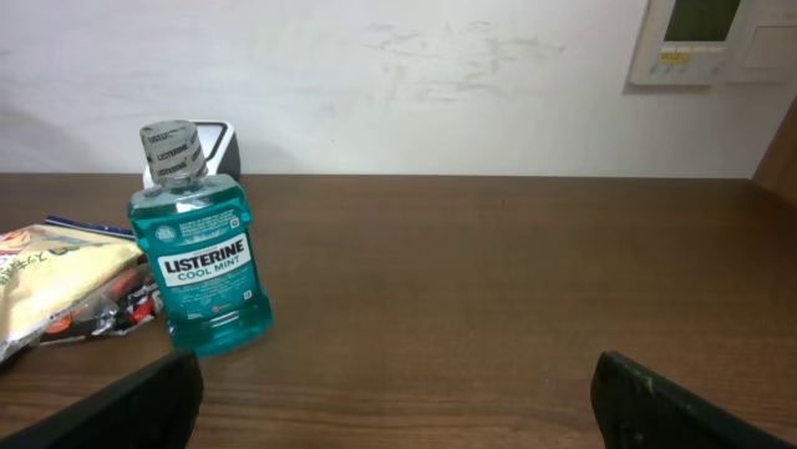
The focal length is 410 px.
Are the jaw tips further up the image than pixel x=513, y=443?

Yes.

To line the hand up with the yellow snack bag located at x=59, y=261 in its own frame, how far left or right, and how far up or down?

It's 10.2 in left and 3.2 in down.

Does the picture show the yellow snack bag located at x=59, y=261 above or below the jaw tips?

In the picture, the yellow snack bag located at x=59, y=261 is above the jaw tips.

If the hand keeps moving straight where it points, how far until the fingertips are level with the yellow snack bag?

Still 7.6 in.

